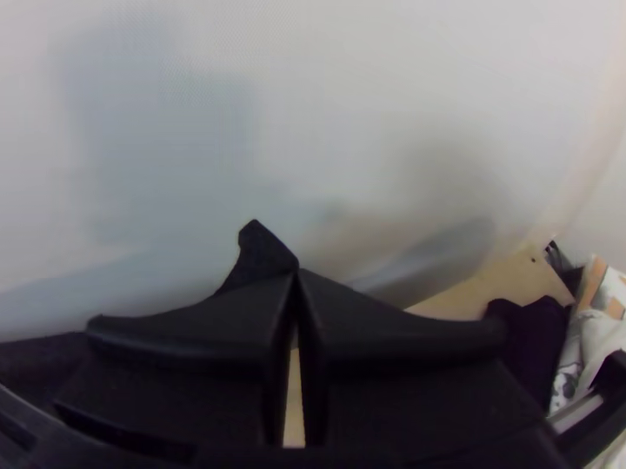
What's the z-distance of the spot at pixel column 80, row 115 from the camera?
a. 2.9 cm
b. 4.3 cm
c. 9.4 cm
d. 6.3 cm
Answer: c.
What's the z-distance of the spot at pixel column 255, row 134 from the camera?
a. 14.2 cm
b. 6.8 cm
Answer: a.
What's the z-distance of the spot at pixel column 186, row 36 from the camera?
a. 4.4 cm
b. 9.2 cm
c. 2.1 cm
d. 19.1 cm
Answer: b.
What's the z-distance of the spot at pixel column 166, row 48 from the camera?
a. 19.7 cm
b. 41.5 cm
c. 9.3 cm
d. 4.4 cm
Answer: c.
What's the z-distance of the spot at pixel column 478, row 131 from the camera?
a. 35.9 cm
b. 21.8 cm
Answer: b.
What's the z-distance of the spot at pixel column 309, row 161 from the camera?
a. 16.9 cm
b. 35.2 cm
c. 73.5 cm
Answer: a.
